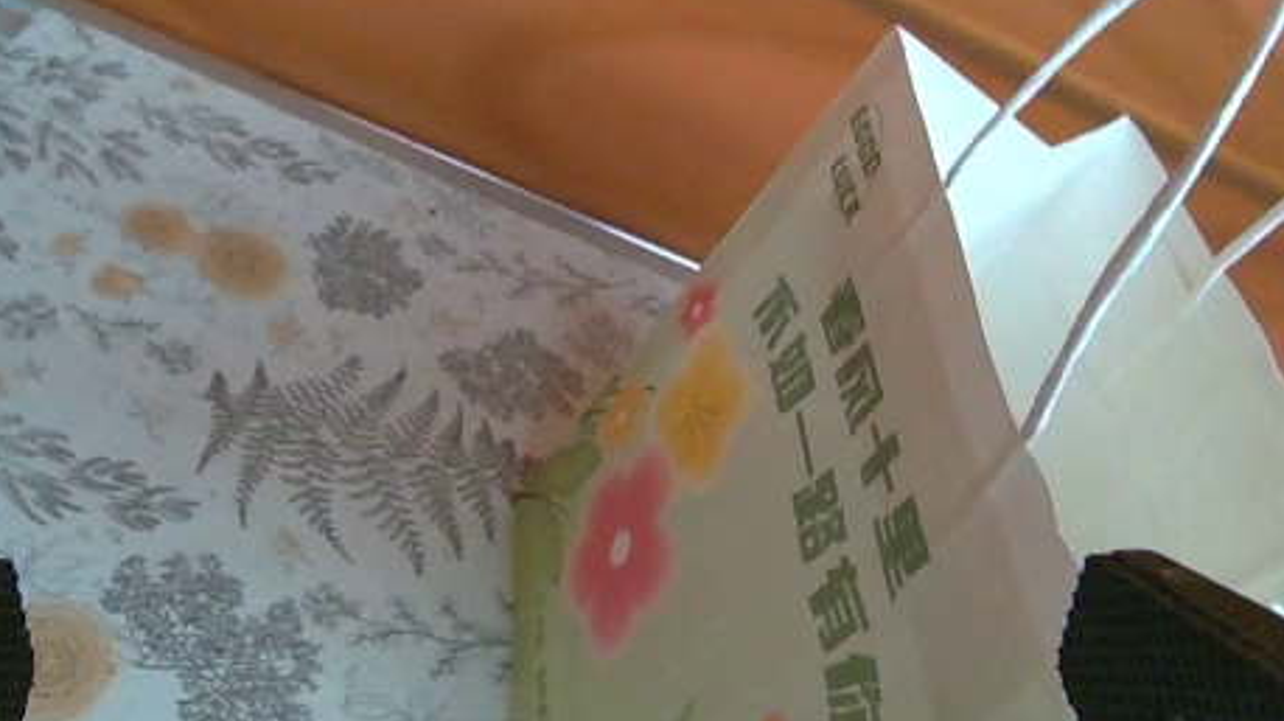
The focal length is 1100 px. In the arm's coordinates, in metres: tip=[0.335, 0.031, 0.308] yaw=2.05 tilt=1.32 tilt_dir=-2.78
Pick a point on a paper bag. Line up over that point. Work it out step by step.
Paper bag: pixel (800, 548)
Spot straight below the gripper: below the picture
Offset right in the picture ≈ 0.127 m
Offset up in the picture ≈ 0.105 m
Picture right, in the arm's axes = (cos(yaw), sin(yaw)) = (cos(2.05), sin(2.05)) = (-0.461, 0.887)
Picture up, in the arm's axes = (-sin(yaw), cos(yaw)) = (-0.887, -0.461)
Move = offset right × picture right + offset up × picture up = 0.127 × (-0.461, 0.887) + 0.105 × (-0.887, -0.461) = (-0.152, 0.064) m
Goal = tip + move = (0.335, 0.031) + (-0.152, 0.064) = (0.183, 0.095) m
Length of the move = √((-0.152)² + 0.064²) = 0.165 m
Lined up before moving (within 0.02 m)? 0.165 ≥ 0.02, so no
